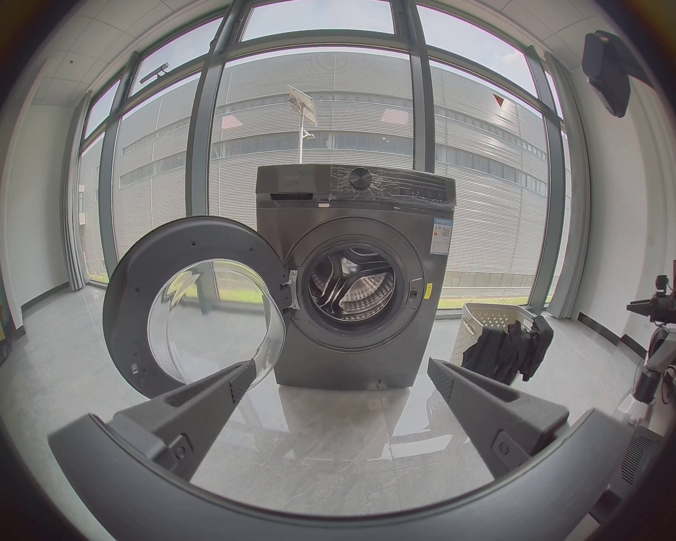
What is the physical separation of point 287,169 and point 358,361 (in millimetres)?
678

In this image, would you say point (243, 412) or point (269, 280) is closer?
point (269, 280)

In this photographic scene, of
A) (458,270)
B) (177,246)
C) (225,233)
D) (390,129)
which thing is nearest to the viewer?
(177,246)

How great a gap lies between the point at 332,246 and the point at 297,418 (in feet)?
2.098

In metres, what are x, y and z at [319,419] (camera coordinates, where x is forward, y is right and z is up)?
(0.566, -0.064, -0.559)

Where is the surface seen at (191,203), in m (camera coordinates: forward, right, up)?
(0.964, -0.952, 0.439)

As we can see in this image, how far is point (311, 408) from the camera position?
0.611 m

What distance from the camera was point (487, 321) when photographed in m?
0.749

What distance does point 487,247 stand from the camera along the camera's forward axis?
1161 mm

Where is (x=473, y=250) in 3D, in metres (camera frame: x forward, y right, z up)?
(1.173, 1.020, 0.143)

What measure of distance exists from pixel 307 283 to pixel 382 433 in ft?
1.969

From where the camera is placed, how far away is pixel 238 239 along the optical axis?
1.187ft

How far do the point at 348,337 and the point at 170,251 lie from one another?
55.3cm

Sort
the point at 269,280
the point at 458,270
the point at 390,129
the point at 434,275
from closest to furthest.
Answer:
the point at 269,280
the point at 434,275
the point at 390,129
the point at 458,270

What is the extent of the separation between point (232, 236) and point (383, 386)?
0.774 metres

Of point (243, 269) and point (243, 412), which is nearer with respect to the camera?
point (243, 269)

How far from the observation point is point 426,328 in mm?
596

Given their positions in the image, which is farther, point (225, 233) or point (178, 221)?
point (225, 233)

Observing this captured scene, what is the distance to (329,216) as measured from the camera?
1.616ft

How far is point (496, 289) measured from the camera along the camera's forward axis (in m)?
1.282

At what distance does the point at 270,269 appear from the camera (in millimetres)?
450

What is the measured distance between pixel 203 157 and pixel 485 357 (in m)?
1.900

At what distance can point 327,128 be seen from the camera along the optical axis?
96.8 cm
